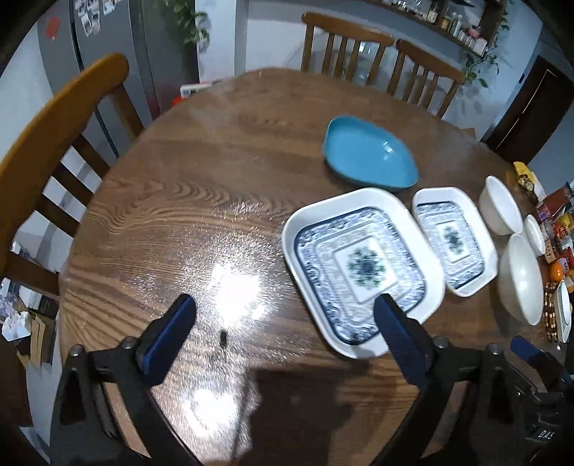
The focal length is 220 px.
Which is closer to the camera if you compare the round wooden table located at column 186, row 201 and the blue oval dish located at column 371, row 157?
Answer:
The round wooden table.
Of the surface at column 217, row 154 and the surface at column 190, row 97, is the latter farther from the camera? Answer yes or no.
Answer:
Yes.
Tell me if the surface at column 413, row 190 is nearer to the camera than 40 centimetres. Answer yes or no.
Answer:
Yes.
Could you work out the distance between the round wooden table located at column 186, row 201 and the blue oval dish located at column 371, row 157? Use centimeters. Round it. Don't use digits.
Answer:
Twenty-four centimetres.
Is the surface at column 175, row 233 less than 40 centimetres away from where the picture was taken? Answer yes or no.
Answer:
Yes.
